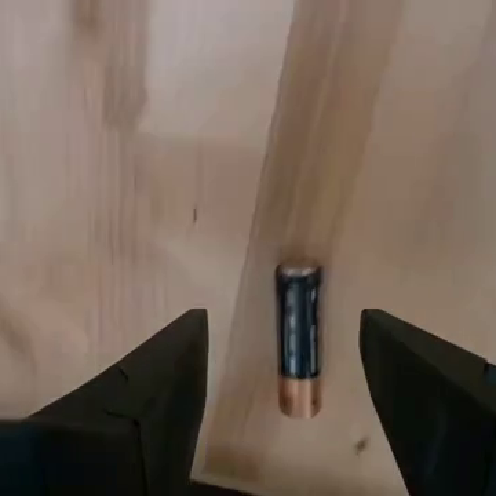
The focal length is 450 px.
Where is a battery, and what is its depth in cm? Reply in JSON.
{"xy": [298, 274], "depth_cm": 13.0}
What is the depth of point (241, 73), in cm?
11.8
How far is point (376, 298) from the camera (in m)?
0.137
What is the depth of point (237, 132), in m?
0.124
